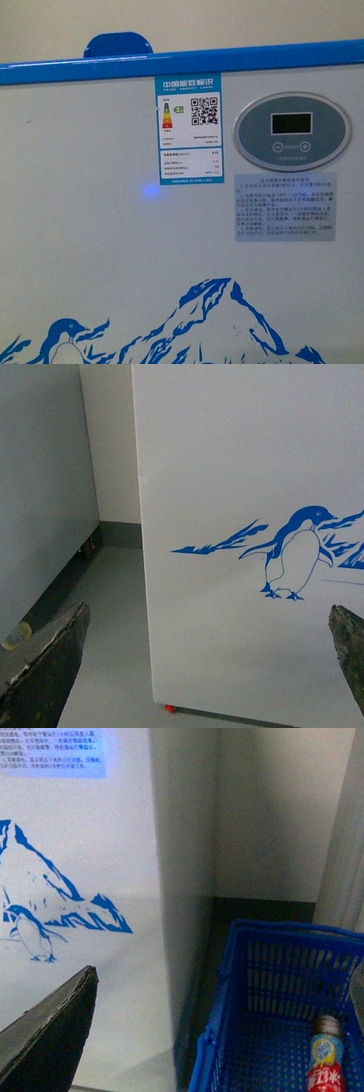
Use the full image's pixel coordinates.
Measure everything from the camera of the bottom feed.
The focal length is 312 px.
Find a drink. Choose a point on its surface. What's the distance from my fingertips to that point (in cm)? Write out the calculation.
Where the fingertips would meet: at (220, 978), depth ~ 10.0 cm
Drink: at (325, 1053), depth ~ 58.7 cm
Forward = object depth - fingertip depth = 58.7 - 10.0 = 48.7 cm
Right of the fingertips ~ 23.9 cm
Down from the fingertips ~ 25.4 cm
Straight-line distance = sqrt(forward**2 + right**2 + down**2) = sqrt(48.7**2 + 23.9**2 + 25.4**2) = 59.9 cm
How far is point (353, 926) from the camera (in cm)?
71.6
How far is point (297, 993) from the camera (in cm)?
68.4
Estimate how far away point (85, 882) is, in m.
0.307
